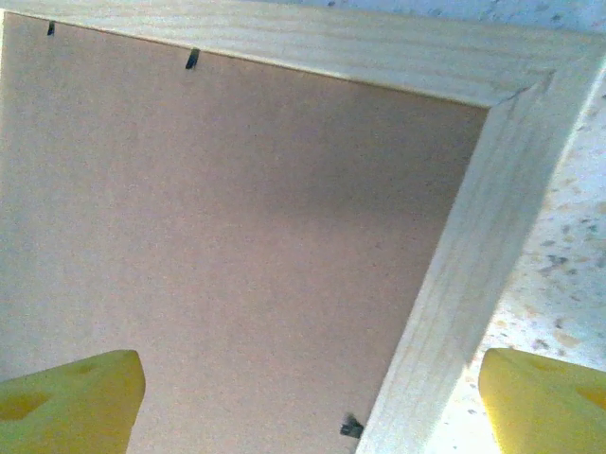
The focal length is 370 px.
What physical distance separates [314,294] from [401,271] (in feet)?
0.112

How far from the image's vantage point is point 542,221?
0.103m

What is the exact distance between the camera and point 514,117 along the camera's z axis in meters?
0.100

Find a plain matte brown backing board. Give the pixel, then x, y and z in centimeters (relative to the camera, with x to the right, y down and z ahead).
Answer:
(218, 246), at (-3.8, 0.7, 16.2)

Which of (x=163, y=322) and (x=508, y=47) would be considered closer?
(x=508, y=47)

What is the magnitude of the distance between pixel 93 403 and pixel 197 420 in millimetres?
117

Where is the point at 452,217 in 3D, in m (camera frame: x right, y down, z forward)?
(0.044, -0.004, 0.110)

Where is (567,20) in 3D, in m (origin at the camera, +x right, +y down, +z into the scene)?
(0.069, -0.055, 0.096)

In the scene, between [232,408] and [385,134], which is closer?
[385,134]

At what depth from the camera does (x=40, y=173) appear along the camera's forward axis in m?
0.245

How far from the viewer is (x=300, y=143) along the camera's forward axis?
0.451ft

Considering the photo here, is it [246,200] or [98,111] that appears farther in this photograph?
[98,111]

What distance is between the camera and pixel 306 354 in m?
0.141

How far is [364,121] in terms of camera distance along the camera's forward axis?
12.4 centimetres

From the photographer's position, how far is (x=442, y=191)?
112mm

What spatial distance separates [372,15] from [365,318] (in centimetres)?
10.1

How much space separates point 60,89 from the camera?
225 millimetres
